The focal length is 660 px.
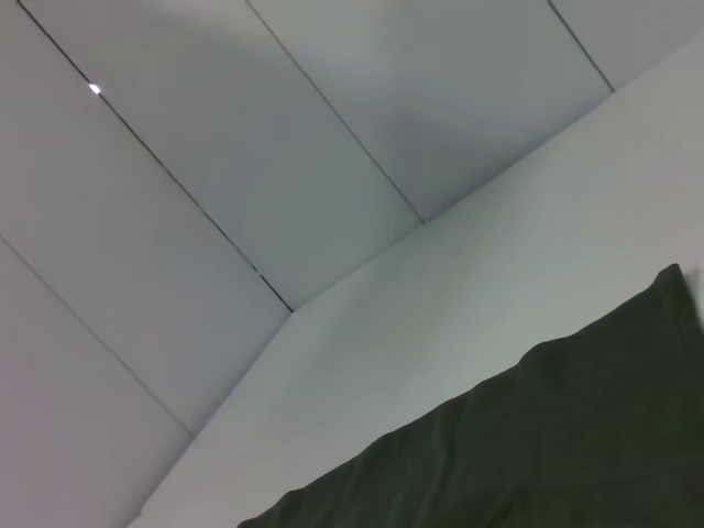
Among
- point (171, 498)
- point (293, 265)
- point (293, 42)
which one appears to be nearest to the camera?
point (171, 498)

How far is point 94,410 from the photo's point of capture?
1.124 meters

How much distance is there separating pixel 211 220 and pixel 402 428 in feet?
3.249

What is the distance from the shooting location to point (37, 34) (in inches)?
53.29

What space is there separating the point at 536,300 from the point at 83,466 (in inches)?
31.47

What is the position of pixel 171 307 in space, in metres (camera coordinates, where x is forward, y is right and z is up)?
(1.324, -0.370, -0.078)

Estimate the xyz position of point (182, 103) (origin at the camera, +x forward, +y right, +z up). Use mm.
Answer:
(1372, -360, 336)

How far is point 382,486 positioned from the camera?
0.538m

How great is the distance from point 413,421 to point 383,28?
792mm

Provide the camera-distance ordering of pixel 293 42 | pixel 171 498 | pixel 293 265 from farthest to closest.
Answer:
pixel 293 265
pixel 293 42
pixel 171 498

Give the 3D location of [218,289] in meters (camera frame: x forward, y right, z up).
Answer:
(1.427, -0.299, -0.047)

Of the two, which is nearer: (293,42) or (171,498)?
(171,498)

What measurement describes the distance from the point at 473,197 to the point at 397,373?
55.5 cm

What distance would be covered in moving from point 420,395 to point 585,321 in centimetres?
18.4

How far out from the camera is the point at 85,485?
3.484ft

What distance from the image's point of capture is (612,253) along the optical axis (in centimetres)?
60.4

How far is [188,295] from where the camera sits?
1.364m

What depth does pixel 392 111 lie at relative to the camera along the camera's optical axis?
1.230 meters

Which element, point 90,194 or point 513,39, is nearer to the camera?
point 513,39

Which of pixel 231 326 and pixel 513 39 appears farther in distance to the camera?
pixel 231 326

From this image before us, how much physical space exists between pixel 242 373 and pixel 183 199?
0.401m

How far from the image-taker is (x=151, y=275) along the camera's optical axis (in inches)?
51.96

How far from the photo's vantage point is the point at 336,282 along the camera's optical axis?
4.814 ft
